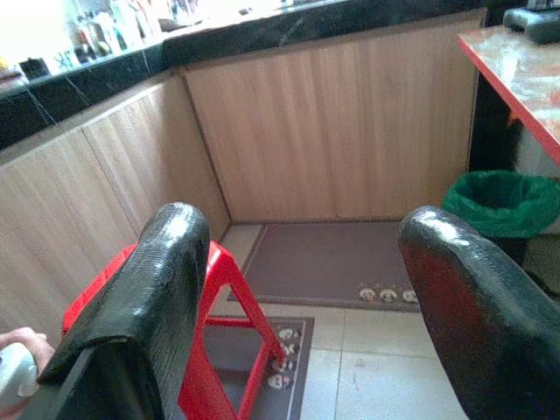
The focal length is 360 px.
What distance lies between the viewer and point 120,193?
3.137ft

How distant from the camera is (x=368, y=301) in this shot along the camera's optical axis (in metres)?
1.11

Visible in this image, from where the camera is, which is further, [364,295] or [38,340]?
[364,295]

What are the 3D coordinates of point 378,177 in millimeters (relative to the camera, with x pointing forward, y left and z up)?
(1297, -353, 122)

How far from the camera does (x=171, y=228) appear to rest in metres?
0.09

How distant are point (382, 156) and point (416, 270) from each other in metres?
1.22

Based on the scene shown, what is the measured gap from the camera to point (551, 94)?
1.345 ft

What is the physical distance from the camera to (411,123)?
1161 millimetres

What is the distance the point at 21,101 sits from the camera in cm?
73.4

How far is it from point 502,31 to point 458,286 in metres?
0.89

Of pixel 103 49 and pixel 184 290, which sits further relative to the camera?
pixel 103 49

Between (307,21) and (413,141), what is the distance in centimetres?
52.3

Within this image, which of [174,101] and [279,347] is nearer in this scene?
[279,347]

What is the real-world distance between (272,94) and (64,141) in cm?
67.9

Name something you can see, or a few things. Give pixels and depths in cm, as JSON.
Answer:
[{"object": "green bin", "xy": [504, 200], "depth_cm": 103.4}]

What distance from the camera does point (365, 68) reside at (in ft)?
3.62

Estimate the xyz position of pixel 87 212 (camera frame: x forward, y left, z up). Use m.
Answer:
(0.858, 0.484, -0.005)

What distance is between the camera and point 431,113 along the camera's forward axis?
3.692ft
